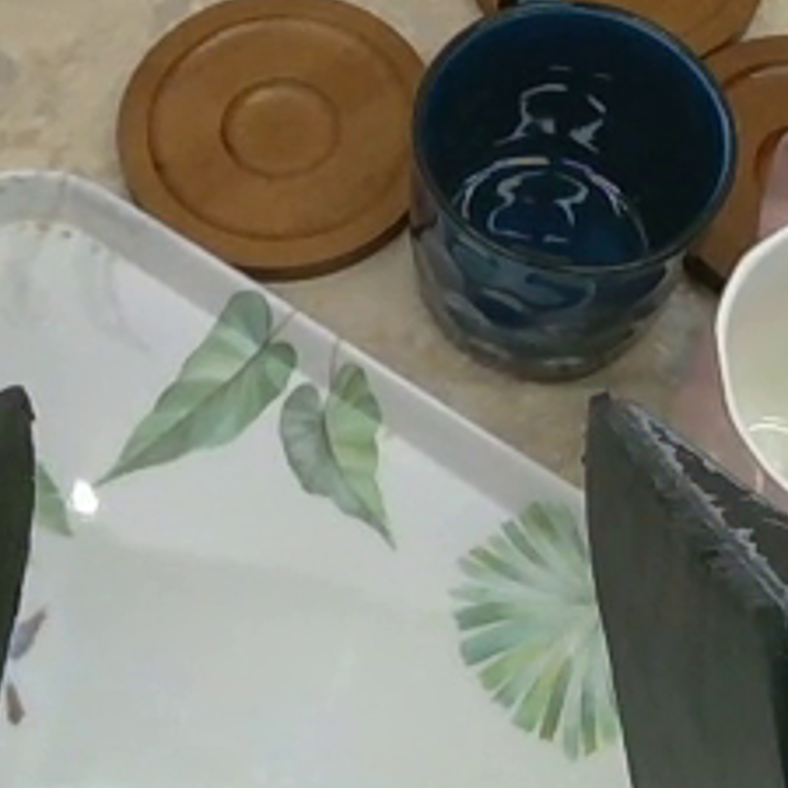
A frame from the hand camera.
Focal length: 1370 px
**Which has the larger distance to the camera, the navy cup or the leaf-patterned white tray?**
The navy cup.

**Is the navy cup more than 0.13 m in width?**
No.

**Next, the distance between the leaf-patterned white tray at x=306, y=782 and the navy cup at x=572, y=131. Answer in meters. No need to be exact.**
0.20 m.

